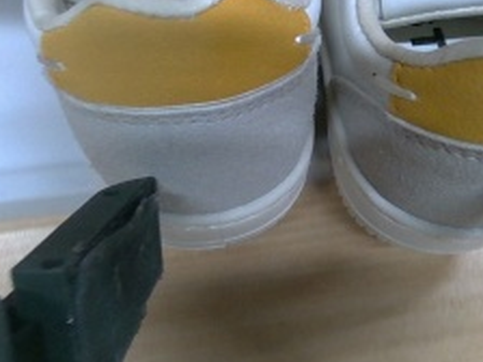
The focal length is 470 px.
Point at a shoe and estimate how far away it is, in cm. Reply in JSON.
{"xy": [171, 3], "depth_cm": 6.2}
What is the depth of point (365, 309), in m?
0.140
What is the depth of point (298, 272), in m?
0.143
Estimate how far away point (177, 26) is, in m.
0.063
